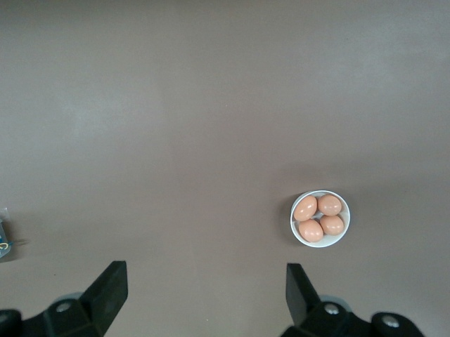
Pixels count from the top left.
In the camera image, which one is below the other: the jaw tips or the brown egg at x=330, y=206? the jaw tips
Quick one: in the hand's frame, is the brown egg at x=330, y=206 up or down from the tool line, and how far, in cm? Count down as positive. +5.5
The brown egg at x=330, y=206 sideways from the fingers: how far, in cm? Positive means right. +21.7
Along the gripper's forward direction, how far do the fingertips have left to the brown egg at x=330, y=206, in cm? 36.0
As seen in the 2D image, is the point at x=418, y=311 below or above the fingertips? below
